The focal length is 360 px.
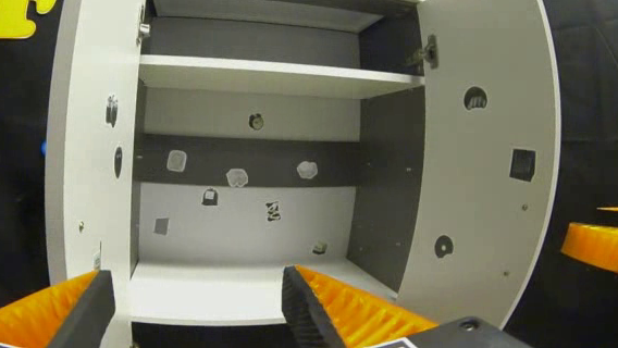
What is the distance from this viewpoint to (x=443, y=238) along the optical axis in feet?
1.623

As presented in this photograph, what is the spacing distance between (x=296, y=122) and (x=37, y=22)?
699 millimetres

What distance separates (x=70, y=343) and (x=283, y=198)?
2.272ft

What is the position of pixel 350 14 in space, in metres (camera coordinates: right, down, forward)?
(0.098, -0.331, 0.599)

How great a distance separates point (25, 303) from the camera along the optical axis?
3.36 inches

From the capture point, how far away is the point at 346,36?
75.4 cm

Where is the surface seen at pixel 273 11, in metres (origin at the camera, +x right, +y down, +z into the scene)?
(-0.052, -0.348, 0.596)

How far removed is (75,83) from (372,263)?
677 millimetres

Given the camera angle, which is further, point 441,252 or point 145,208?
point 145,208

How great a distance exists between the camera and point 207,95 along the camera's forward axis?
0.686 metres

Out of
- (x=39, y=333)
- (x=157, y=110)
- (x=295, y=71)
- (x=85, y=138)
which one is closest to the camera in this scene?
(x=39, y=333)

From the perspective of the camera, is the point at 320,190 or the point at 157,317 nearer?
the point at 157,317

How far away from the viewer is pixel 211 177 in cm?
71.3

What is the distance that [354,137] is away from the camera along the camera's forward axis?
0.808 metres

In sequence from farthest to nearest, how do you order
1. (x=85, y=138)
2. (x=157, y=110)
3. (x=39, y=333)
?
1. (x=157, y=110)
2. (x=85, y=138)
3. (x=39, y=333)

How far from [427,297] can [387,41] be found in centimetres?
52.1

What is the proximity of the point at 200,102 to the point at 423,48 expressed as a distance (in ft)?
1.502

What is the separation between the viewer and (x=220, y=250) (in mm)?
742

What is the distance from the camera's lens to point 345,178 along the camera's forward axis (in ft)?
2.667

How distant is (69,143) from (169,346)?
64.4cm

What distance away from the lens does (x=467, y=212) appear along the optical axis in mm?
449

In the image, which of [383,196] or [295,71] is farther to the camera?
[383,196]

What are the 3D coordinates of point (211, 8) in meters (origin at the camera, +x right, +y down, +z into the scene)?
(-0.168, -0.351, 0.562)
